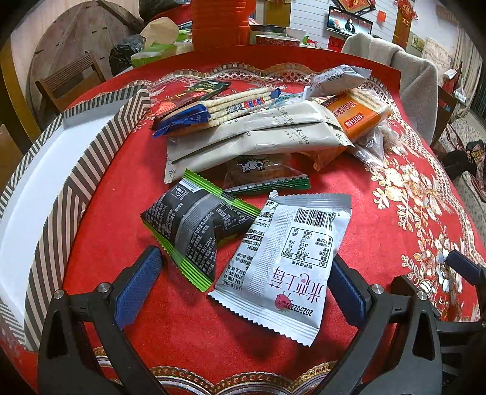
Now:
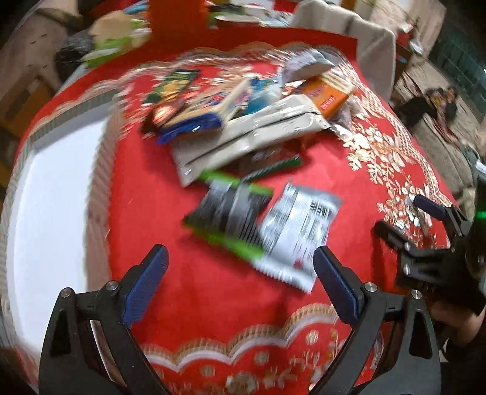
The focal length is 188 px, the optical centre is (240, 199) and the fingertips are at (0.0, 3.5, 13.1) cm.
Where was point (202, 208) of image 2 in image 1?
[158, 207]
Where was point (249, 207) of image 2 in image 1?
[209, 217]
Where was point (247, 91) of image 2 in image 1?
[262, 98]
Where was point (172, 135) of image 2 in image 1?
[166, 129]
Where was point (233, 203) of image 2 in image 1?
[190, 208]
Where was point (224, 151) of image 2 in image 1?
[212, 152]
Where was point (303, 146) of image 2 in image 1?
[315, 166]
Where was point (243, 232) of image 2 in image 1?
[194, 246]
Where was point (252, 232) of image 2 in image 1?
[204, 249]
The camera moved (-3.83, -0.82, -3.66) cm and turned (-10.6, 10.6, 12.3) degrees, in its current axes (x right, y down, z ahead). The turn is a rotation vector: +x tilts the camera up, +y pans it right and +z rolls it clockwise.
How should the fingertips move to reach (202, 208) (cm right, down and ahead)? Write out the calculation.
Same point in image 1: (158, 207)
Lens distortion: small
Without the rotation = (158, 207) rotated by (10.6, -10.6, -12.3) degrees = (113, 194)
Disparity in x = 113 - 202 = -89 px
Pixels from centre = 113 - 240 = -127 px
Depth = (focal length * move right - pixels from centre * move ahead) / disparity = (188 * (-3.83) - (-127) * (-3.66)) / (-89) = (-720.04 - 464.82) / (-89) = -1184.86 / (-89) = 13.3 cm
Right of the camera = (x - centre x) * depth / focal length = (202 - 240) * 13.3 / 188 = -2.7 cm
Down from the camera = (y - centre y) * depth / focal length = (208 - 199) * 13.3 / 188 = 0.6 cm
Offset = (right, down, depth) - fingertips = (-2.7, 0.6, 13.3) - (0.0, 3.5, 13.1) = (-2.7, -2.9, 0.2) cm
If I closed now, would that point be between the fingertips? no
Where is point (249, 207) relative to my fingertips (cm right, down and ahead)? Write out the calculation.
Same point in image 1: (209, 217)
Lens distortion: small
Without the rotation = (209, 217) rotated by (10.6, -10.6, -12.3) degrees = (173, 193)
Disparity in x = 173 - 249 = -76 px
Pixels from centre = 173 - 240 = -67 px
Depth = (focal length * move right - pixels from centre * move ahead) / disparity = (188 * (-3.83) - (-67) * (-3.66)) / (-76) = (-720.04 - 245.22) / (-76) = -965.26 / (-76) = 12.7 cm
Right of the camera = (x - centre x) * depth / focal length = (249 - 240) * 12.7 / 188 = 0.6 cm
Down from the camera = (y - centre y) * depth / focal length = (207 - 199) * 12.7 / 188 = 0.5 cm
Offset = (right, down, depth) - fingertips = (0.6, 0.5, 12.7) - (0.0, 3.5, 13.1) = (0.6, -3.0, -0.4) cm
If I closed now, would that point be between the fingertips? no
